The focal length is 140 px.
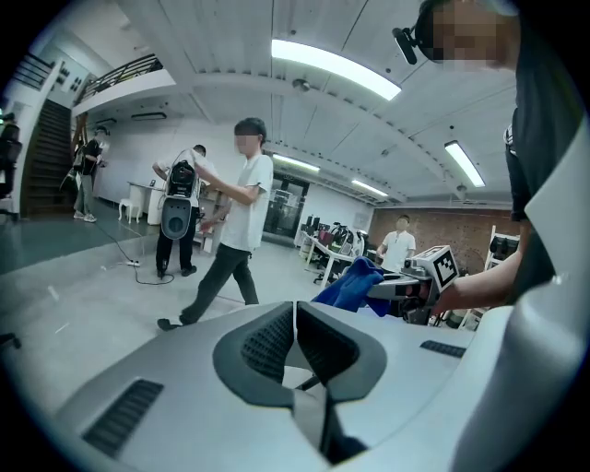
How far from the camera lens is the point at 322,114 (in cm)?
194.5

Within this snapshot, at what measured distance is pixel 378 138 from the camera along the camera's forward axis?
6.762ft

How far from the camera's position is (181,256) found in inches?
66.32

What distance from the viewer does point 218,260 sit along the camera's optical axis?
0.878 meters

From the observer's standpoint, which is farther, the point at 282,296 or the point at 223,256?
the point at 282,296

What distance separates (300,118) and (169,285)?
3.374 m

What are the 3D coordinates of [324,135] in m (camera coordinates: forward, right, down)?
(2.566, 0.639, -2.070)

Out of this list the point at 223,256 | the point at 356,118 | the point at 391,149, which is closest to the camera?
the point at 223,256

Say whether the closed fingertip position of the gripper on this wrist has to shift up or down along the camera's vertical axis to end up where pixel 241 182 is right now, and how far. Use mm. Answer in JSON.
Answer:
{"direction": "up", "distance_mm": 391}

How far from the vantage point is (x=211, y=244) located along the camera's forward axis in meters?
2.440

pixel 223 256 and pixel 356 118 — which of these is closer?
pixel 223 256

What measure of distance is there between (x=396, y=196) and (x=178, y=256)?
6133mm

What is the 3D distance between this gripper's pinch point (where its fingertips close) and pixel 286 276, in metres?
2.724

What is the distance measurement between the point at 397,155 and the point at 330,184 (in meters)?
2.578

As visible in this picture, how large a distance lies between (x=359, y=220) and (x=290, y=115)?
4.213m

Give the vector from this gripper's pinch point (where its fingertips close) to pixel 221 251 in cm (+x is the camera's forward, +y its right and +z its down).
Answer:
(75.8, -49.1, 6.6)

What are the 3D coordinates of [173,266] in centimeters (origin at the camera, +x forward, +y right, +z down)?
(169.7, -181.8, 50.8)

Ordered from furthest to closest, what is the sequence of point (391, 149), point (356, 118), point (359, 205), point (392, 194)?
point (359, 205) → point (392, 194) → point (391, 149) → point (356, 118)

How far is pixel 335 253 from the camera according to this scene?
2.169 metres

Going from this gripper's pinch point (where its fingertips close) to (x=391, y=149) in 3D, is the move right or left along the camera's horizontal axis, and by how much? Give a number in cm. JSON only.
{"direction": "right", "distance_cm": 195.0}

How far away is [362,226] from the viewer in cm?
507.2

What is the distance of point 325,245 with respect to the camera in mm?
2492

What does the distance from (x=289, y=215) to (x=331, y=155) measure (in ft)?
7.678

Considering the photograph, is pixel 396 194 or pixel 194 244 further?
pixel 396 194

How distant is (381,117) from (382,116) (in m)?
0.026

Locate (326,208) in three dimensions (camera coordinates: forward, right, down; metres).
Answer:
(4.835, 1.172, -0.881)

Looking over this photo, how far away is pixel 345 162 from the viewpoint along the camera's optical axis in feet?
11.369
